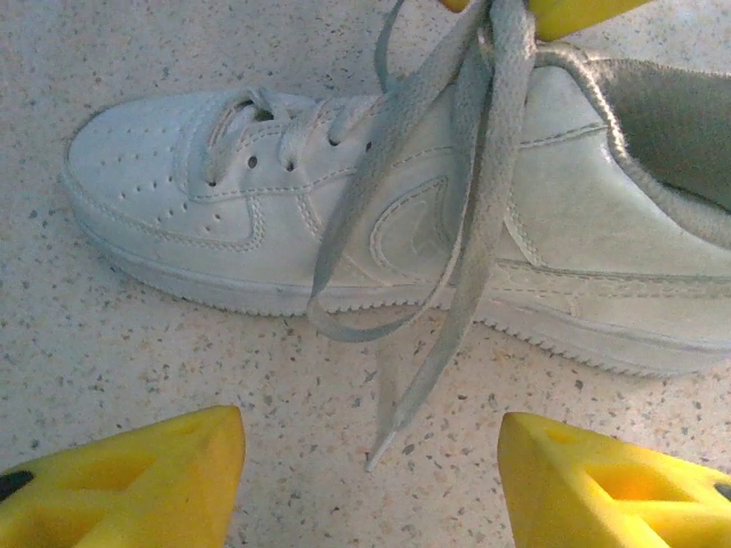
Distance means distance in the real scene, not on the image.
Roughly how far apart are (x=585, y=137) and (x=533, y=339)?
101mm

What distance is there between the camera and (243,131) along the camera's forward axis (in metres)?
0.142

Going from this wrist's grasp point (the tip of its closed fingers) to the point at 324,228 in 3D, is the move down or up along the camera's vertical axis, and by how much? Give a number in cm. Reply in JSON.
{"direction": "up", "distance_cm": 4.8}

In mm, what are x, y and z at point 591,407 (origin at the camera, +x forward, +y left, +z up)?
(176, -90, -53)

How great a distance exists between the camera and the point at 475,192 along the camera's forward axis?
113 millimetres

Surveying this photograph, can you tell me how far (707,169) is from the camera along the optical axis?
0.470ft

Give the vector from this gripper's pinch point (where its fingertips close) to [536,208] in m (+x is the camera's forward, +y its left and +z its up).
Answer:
(0.017, -0.041, 0.050)

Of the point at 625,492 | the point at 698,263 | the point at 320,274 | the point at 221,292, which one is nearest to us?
the point at 625,492

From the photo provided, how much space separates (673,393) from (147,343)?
0.218m

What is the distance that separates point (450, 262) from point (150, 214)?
105mm

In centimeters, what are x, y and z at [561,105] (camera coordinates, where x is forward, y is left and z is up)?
(10.0, -4.4, 3.8)

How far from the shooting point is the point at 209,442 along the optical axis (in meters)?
0.077

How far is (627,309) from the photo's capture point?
13.8 cm

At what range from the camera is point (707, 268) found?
0.367ft

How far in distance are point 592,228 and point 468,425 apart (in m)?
0.096

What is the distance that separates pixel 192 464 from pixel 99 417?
0.132 meters

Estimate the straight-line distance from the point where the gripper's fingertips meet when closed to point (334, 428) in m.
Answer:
0.085

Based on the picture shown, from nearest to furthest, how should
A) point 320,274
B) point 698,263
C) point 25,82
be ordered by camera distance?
point 698,263 → point 320,274 → point 25,82

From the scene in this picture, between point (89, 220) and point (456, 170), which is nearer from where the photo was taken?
point (456, 170)

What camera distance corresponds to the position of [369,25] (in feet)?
0.905

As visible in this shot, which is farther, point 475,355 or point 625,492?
point 475,355

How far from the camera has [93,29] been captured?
27.4cm

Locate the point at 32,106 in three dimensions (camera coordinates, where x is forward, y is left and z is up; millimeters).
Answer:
(245, 186, 93)

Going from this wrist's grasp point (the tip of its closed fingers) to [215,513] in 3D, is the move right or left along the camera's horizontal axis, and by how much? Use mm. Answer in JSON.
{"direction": "left", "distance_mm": 29}

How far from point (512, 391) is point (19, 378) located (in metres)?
0.201

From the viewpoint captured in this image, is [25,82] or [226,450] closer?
[226,450]

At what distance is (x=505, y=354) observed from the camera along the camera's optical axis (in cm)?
18.5
